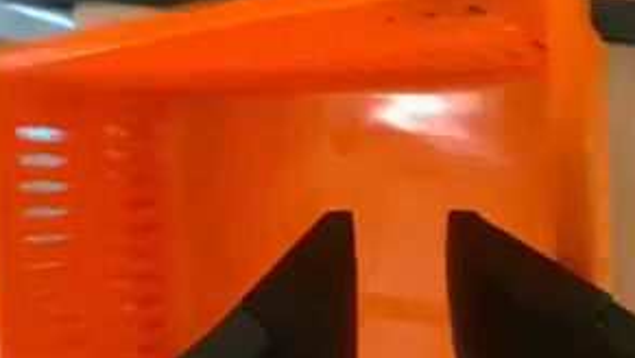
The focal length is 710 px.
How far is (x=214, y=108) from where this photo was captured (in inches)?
9.91

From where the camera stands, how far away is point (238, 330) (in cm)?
7.0

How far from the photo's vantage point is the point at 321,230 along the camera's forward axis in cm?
9.8

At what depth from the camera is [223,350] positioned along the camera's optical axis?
0.066m

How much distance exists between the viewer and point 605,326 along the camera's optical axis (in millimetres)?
71

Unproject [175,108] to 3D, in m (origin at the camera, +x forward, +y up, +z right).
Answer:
(0.255, 0.026, -0.051)

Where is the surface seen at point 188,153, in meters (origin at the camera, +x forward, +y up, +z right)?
(0.257, 0.009, -0.046)

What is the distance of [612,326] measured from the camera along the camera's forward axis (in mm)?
71

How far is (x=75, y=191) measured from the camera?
227 millimetres

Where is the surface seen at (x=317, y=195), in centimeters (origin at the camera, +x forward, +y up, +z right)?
(24.1, -0.5, 0.0)

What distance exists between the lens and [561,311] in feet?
0.242

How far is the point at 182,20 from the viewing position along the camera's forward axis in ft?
0.504
